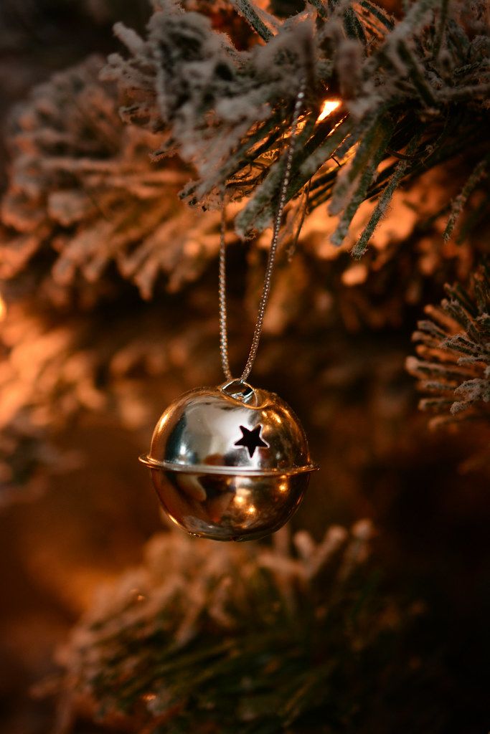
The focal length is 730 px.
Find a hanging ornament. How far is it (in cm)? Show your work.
Pixel: (232, 436)
Edge pixels: (217, 540), (301, 88)
Span in the image = sqrt((301 - 217)**2 + (540 - 88)**2) = 460 px
True span ~ 10.9 cm
Distance = focal length * true span / span in the image = 730 * 10.9 / 460 = 17.3 cm
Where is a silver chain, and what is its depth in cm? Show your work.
Pixel: (267, 267)
Edge pixels: (227, 379), (303, 82)
Span in the image = sqrt((303 - 227)**2 + (379 - 82)**2) = 307 px
True span ~ 7.6 cm
Distance = focal length * true span / span in the image = 730 * 7.6 / 307 = 18.1 cm
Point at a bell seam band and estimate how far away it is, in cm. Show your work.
Pixel: (224, 468)
Edge pixels: (139, 459), (316, 469)
Span in the image = sqrt((316 - 139)**2 + (469 - 459)**2) = 177 px
True span ~ 4.2 cm
Distance = focal length * true span / span in the image = 730 * 4.2 / 177 = 17.3 cm
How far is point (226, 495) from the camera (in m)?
0.169
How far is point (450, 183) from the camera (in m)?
0.205
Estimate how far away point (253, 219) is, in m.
0.154
